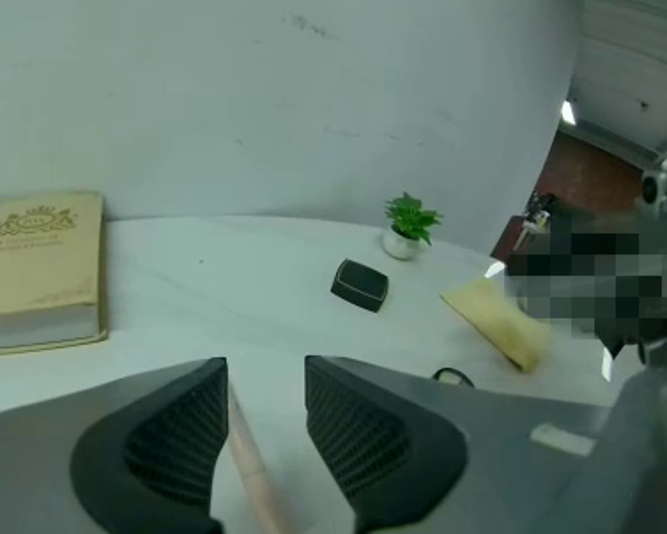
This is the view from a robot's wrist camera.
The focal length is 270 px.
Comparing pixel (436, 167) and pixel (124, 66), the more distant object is pixel (436, 167).
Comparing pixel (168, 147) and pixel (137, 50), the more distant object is pixel (168, 147).
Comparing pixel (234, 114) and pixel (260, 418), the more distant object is pixel (234, 114).
